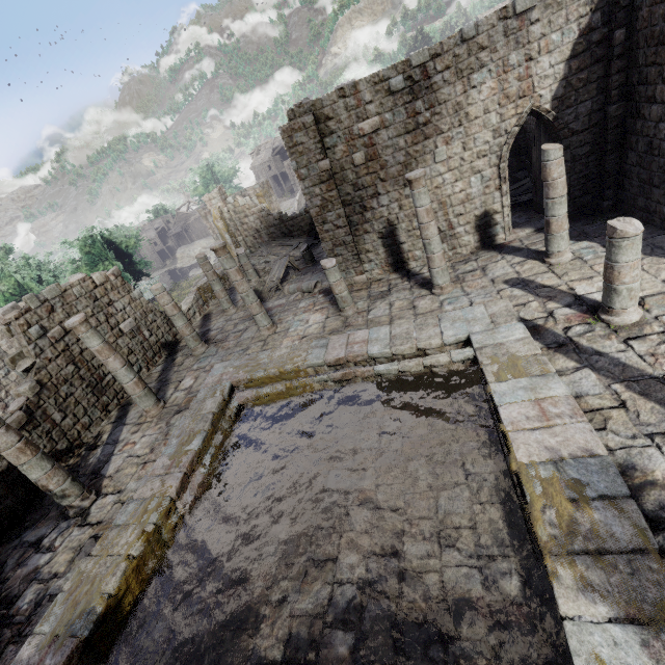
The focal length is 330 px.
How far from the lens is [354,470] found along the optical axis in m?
7.08

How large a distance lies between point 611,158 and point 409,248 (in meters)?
6.87

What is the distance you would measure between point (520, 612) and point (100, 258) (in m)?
36.2

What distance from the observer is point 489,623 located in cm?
436

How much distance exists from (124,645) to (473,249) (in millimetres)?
14870

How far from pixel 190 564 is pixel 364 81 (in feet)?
46.2

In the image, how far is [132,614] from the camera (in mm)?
6309

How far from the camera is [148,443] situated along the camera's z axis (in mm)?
10430

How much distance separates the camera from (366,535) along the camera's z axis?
5859mm

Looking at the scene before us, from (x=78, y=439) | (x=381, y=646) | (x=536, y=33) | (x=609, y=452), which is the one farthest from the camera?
(x=78, y=439)

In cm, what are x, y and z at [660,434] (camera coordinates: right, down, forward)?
(511, 160, 518)

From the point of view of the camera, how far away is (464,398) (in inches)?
299

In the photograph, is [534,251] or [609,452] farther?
[534,251]

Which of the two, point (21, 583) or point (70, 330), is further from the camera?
point (70, 330)

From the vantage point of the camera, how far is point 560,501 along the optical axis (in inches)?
184

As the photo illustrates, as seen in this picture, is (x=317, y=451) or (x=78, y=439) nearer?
(x=317, y=451)

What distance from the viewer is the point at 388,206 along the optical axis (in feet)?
42.1

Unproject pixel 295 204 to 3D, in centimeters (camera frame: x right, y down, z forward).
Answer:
(-491, -1707, 4422)

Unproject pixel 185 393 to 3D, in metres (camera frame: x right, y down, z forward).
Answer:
(-5.35, 2.21, 12.10)

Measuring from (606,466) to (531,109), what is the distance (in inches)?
437

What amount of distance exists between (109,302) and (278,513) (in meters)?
11.9

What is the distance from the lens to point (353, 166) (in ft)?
40.2

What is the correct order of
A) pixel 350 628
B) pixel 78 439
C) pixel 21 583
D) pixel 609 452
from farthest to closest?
pixel 78 439, pixel 21 583, pixel 609 452, pixel 350 628
